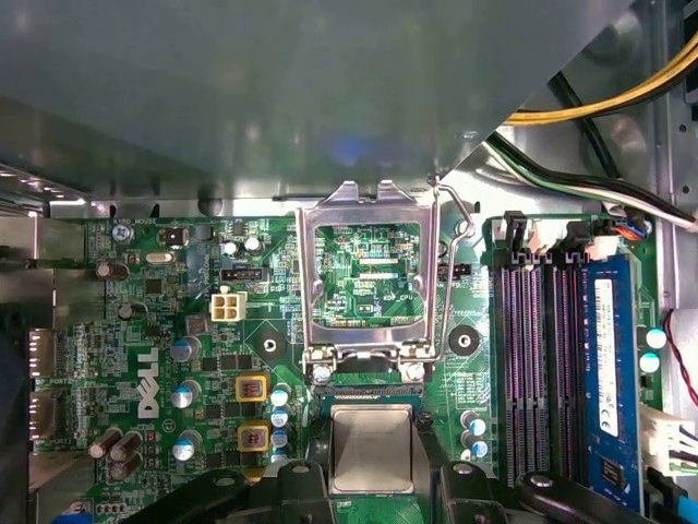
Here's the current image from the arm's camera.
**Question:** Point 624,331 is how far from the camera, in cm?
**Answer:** Estimated at 14.3 cm.

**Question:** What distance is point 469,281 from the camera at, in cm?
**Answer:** It's 17.3 cm away.

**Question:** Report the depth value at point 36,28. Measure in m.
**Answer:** It's 0.059 m away.

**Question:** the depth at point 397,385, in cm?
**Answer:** 16.7 cm, roughly.

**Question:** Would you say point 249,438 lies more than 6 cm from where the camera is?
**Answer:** yes

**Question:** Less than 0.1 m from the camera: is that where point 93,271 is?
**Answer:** no

